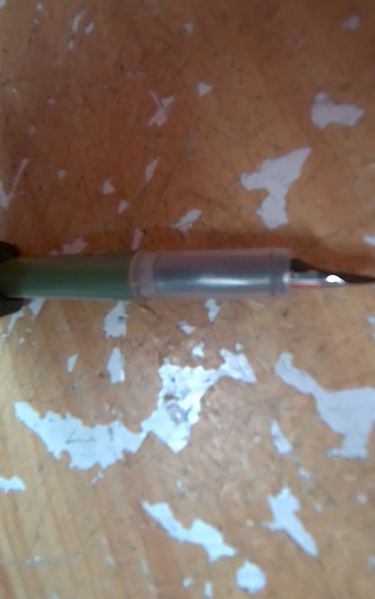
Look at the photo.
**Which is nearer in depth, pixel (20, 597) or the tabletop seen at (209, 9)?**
The tabletop seen at (209, 9), by the look of it.

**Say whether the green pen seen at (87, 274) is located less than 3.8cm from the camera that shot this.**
No

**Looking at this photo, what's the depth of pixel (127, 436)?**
Approximately 8.5cm.

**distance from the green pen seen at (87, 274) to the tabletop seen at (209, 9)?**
About 6.4cm.

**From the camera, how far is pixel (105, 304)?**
Somewhere near 8.2cm.

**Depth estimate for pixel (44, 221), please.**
The depth is 8.6cm.

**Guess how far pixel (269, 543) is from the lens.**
7.6cm.

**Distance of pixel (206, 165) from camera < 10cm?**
Yes

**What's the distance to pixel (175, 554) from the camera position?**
Roughly 8.5cm from the viewpoint.

